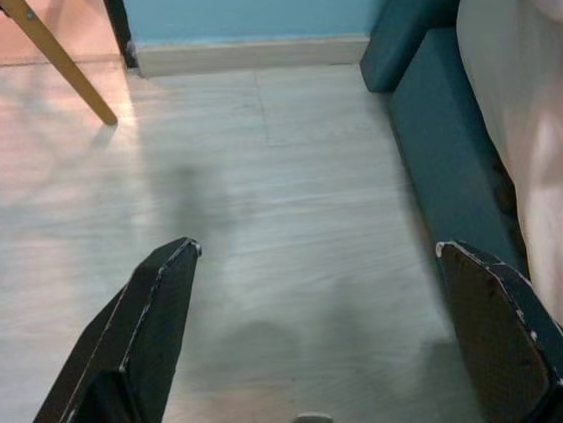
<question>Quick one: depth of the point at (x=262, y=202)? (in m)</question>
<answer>0.687 metres</answer>
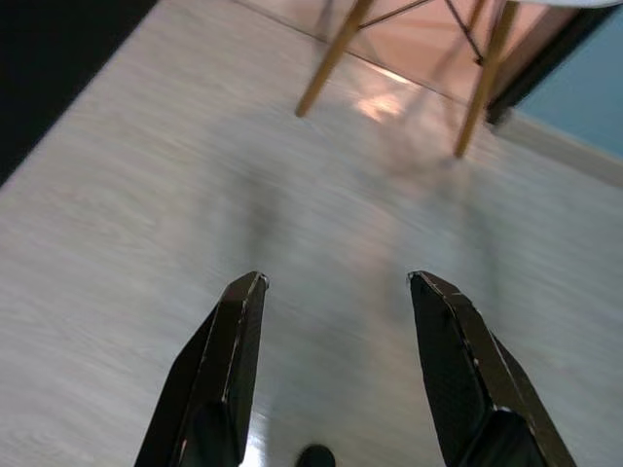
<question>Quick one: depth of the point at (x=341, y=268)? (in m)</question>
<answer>0.727 metres</answer>
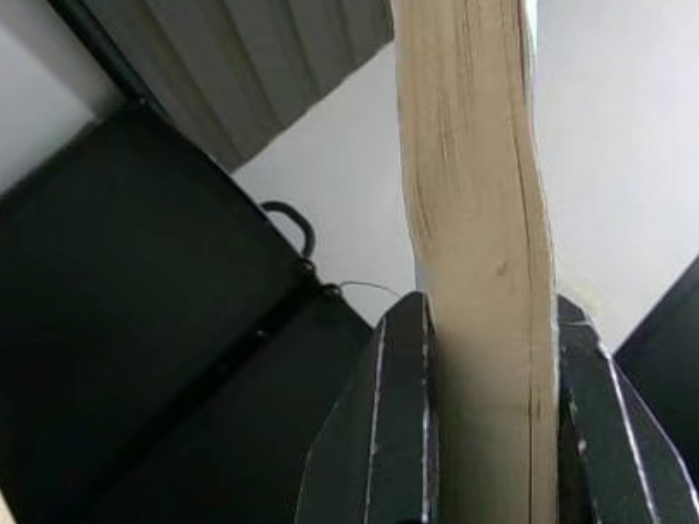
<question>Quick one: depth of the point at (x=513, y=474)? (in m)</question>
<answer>0.077 metres</answer>
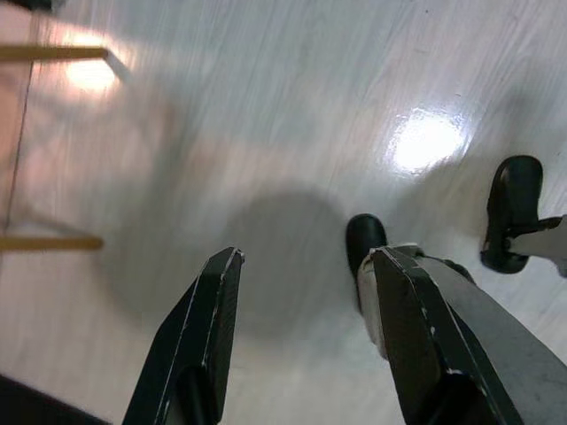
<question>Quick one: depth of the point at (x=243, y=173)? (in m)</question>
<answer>0.629 metres</answer>
